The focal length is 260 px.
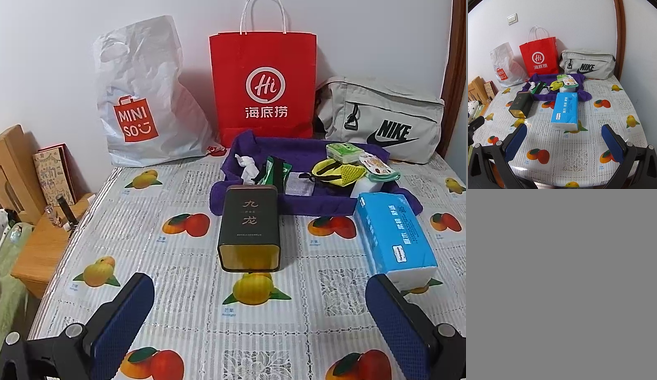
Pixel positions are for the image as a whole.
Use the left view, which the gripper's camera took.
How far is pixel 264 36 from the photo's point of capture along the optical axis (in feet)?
1.508

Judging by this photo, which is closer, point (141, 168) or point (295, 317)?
point (295, 317)

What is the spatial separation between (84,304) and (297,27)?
72.8 centimetres

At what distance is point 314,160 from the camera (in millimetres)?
546

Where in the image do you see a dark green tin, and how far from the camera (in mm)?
(249, 229), 325 mm

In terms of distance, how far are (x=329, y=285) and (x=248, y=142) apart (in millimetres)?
361

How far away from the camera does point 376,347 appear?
229 mm

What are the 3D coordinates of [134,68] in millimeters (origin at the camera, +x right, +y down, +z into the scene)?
(-193, -230, 423)

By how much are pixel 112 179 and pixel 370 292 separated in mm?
587

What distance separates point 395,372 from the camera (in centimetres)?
19.7

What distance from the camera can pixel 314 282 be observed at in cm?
31.9

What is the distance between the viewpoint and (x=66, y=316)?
28.7 cm

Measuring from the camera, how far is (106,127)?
0.528m

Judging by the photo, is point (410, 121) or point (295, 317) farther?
point (410, 121)

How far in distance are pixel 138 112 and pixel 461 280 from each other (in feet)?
2.171

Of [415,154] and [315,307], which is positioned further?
[415,154]

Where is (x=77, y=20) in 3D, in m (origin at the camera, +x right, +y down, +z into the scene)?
(-0.460, -0.485, 0.506)

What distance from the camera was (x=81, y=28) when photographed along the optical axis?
52.4 cm
